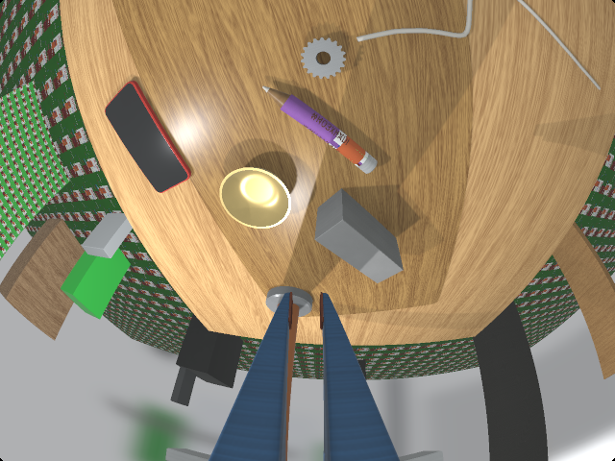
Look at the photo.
(1) Say the depth of the block at pixel column 357, row 237. Roughly is fine. Use a full sentence.
Solution: In camera coordinates, the block at pixel column 357, row 237 has a depth of 25 centimetres.
(2) What's the camera's distance to the gear at pixel column 323, row 68? Roughly is fine. Use a full sentence.
Solution: The gear at pixel column 323, row 68 sits 17 centimetres from the camera.
(3) Guess how far the bowl at pixel column 255, row 197 is from the lens. Roughly is fine. Use a full sentence.
Solution: In camera coordinates, the bowl at pixel column 255, row 197 has a depth of 29 centimetres.
(4) Taking 30 centimetres as the threshold, is the marker at pixel column 323, row 129 beyond it from the camera?
Solution: nope
(5) Need depth of the phone at pixel column 146, row 138 from the camera. Roughly is fine. Use a full sentence.
Solution: From the viewpoint of this photo, the phone at pixel column 146, row 138 is 23 centimetres away.
